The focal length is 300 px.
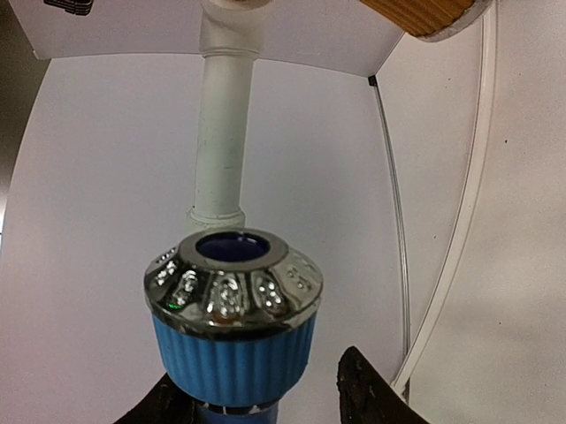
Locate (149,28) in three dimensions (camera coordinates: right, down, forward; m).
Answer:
(-0.313, -0.441, 0.612)

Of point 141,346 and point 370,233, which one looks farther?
point 370,233

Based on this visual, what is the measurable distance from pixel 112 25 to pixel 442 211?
2.788 feet

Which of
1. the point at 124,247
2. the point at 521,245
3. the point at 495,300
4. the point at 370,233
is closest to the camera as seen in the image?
the point at 521,245

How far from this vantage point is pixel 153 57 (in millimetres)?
691

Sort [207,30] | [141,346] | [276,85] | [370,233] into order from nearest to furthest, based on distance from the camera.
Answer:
[207,30] → [141,346] → [370,233] → [276,85]

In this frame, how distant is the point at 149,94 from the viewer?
0.658m

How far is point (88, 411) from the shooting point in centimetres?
43.4

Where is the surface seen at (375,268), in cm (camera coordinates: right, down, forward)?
(21.9, 13.5, 62.7)

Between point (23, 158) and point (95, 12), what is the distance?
1.297 feet

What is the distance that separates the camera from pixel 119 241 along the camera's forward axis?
0.552 meters

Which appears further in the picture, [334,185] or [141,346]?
[334,185]

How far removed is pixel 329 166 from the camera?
67.9 cm

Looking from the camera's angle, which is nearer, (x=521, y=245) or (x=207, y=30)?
(x=207, y=30)

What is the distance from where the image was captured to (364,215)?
66.0 cm

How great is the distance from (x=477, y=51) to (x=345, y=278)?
0.506 m

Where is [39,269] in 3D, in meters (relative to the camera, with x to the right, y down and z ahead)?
(-0.506, 0.136, 0.499)

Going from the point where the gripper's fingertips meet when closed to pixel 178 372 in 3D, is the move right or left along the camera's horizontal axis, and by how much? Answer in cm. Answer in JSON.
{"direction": "left", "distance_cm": 2.2}

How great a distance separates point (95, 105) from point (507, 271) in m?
0.891

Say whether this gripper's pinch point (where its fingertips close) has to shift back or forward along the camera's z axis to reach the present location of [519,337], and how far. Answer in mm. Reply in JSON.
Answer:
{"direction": "forward", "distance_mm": 192}

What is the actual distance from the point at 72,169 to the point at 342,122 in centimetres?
65.9

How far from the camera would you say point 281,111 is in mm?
701

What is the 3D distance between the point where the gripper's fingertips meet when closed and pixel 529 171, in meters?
0.407

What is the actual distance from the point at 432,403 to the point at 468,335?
0.548ft

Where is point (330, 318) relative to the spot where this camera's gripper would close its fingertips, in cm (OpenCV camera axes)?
(11.1, 17.6, 48.5)

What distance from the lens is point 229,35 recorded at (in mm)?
126

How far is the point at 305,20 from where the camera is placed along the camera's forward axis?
61.2 cm
